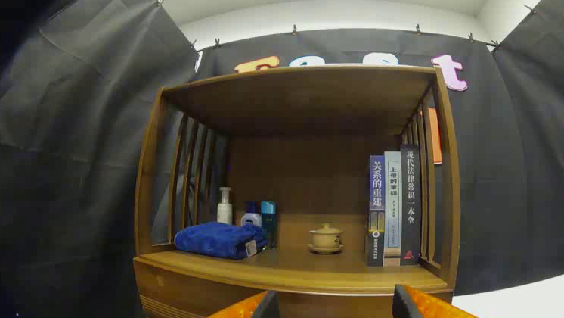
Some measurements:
> Depth of pixel x=297, y=8 from the viewer (cm)? Answer in JSON.
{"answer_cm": 145.5}
> How far is pixel x=385, y=210 from me, looking through this camera (cm)? Answer in JSON.
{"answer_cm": 43.8}
> depth of pixel x=440, y=34
Give it in cm. Answer in JSON.
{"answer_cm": 110.4}
> Check whether the distance from the camera to pixel x=221, y=158 exceeds 40 cm. Answer in JSON.
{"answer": true}
> What's the camera depth reading for pixel x=394, y=235 (cm)? Answer in JSON.
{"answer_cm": 41.7}
